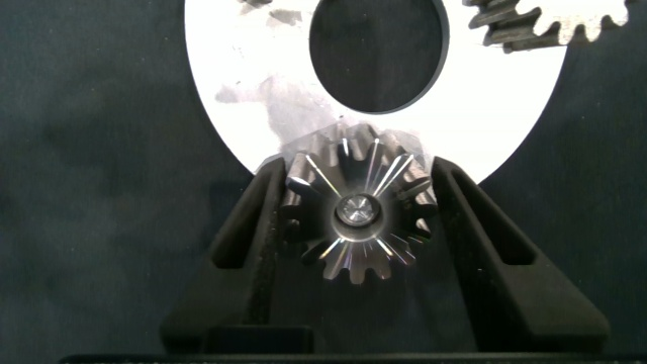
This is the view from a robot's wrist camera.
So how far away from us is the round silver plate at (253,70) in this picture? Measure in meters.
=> about 0.118 meters
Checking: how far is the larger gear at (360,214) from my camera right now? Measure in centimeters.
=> about 10.8 centimeters
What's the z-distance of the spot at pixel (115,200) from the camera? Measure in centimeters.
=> about 14.3 centimeters
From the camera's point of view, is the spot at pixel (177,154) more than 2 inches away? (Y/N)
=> Y
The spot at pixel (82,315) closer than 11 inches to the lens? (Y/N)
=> Y
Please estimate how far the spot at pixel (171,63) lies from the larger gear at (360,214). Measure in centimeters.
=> about 9.2 centimeters
